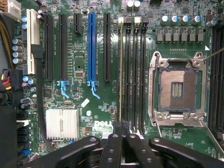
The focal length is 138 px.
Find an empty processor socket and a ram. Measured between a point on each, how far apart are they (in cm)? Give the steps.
Empty processor socket: pixel (177, 89), depth ≈ 18.7 cm
Ram: pixel (120, 70), depth ≈ 18.7 cm
Difference across the image ≈ 8.1 cm
Depth difference = 18.7 - 18.7 = 0.0 cm
Total distance = sqrt(difference across the image^2 + depth difference^2) = sqrt(8.1^2 + 0.0^2) = 8.1 cm
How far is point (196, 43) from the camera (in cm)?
18.3
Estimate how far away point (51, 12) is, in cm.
19.2
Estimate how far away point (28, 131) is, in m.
0.20
